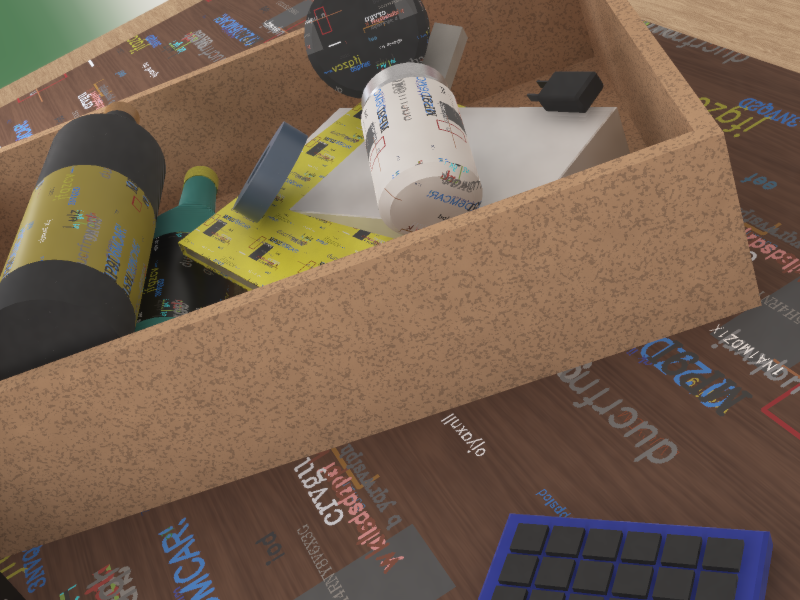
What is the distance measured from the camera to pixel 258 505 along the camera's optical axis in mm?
648

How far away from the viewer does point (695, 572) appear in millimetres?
484

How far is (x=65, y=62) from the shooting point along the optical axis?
487.8 centimetres

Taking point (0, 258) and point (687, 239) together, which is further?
point (0, 258)

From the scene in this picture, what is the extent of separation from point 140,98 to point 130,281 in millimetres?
312

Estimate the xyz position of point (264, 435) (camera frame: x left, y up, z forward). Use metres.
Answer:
(0.083, -0.083, 0.655)

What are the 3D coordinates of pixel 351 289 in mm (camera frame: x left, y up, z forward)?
(27, 6, 598)

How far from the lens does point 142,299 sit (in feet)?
2.411

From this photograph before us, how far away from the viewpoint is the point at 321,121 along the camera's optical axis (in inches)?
37.79

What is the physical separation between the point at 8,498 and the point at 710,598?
432 millimetres

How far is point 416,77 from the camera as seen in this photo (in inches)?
26.41

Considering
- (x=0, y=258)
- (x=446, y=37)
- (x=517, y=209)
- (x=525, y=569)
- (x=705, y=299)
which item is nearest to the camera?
(x=525, y=569)

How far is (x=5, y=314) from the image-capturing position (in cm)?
61.8

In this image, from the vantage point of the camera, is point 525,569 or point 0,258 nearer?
point 525,569

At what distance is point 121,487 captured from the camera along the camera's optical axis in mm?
671

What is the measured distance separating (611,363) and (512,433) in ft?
0.242

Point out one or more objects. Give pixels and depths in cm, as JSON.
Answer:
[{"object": "charger", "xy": [568, 91], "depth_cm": 71.0}, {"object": "jar", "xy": [417, 148], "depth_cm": 62.9}]

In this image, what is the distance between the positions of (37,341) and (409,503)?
0.239 metres
